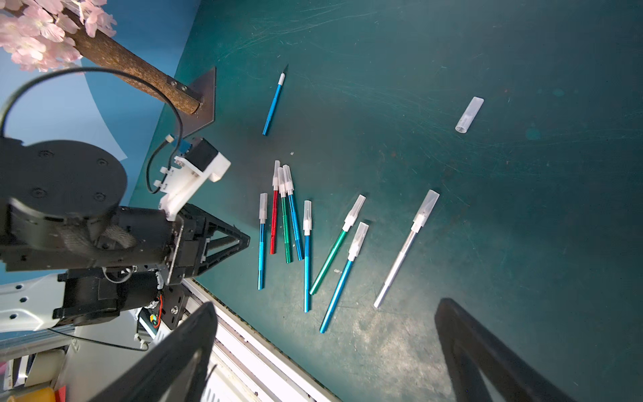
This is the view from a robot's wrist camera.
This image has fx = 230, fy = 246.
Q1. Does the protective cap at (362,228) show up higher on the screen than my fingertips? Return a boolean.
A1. true

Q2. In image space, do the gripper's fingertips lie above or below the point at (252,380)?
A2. above

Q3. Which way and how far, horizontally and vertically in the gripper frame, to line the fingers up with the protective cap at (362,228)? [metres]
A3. right: 0.052 m, down: 0.085 m

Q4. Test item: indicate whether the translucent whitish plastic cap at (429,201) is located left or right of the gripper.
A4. right

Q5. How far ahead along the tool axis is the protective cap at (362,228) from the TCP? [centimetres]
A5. approx. 17.9 cm

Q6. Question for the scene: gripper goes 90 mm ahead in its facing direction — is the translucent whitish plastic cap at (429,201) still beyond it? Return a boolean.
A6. true

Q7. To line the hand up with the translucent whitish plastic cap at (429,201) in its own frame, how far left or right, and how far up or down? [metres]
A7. right: 0.125 m, down: 0.043 m

